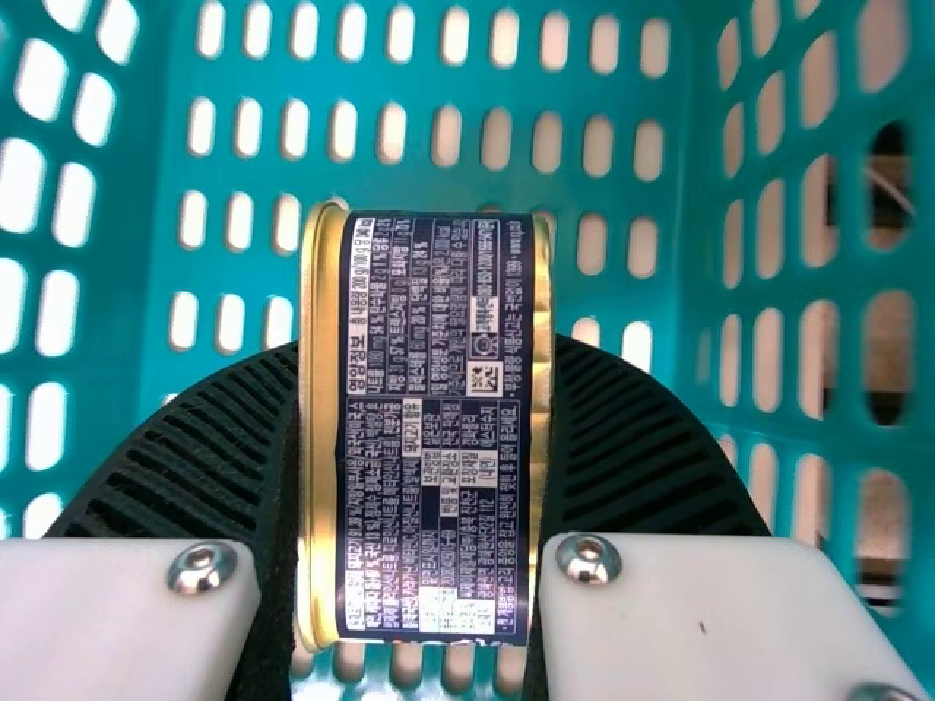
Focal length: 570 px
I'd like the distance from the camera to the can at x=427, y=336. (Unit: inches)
roughly 4.1 inches
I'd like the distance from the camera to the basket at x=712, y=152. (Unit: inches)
roughly 7.4 inches
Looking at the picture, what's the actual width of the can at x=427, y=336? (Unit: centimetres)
roughly 4.6 centimetres
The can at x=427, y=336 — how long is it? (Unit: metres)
roughly 0.080 metres
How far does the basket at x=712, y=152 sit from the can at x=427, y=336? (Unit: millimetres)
roughly 135 millimetres
